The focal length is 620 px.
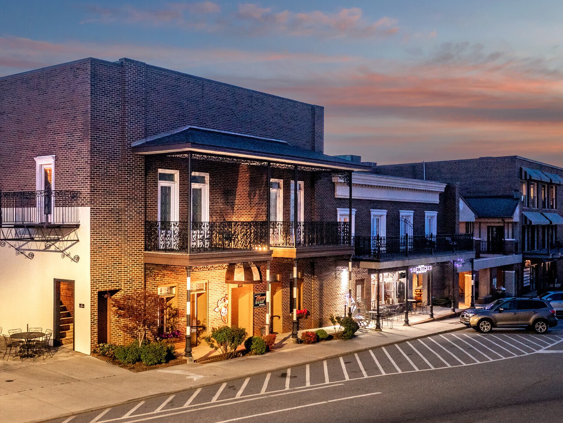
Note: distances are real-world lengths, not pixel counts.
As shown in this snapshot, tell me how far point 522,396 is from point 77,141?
1607 cm

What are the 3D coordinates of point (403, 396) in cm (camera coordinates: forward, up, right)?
(1630, -488, 324)

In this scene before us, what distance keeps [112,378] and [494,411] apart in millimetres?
10716

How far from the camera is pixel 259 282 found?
25.3m

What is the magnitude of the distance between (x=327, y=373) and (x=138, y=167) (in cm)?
980

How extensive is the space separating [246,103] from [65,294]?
35.8ft

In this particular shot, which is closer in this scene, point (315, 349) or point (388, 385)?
point (388, 385)

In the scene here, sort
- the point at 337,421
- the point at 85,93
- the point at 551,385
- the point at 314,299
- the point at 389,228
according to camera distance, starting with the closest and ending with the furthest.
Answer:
the point at 337,421
the point at 551,385
the point at 85,93
the point at 314,299
the point at 389,228

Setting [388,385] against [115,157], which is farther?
[115,157]

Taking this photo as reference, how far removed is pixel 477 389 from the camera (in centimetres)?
1713

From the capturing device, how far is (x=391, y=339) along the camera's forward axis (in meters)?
25.8

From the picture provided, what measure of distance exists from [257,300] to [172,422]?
39.7 feet

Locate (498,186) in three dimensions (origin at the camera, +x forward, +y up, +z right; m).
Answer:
(47.57, 1.93, 16.86)

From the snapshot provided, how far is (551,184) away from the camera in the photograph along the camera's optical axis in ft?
178

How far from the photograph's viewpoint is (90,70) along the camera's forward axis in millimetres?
21026

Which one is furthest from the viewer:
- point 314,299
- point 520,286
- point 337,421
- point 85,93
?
point 520,286

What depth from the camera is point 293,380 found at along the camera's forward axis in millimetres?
18434

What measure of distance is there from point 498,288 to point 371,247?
714 inches

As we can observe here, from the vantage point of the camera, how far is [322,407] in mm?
15182

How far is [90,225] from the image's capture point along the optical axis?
20.8 meters

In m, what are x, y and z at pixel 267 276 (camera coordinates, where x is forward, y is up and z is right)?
(25.13, -2.65, -0.56)

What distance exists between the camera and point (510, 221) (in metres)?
45.8

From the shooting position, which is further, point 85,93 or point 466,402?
point 85,93
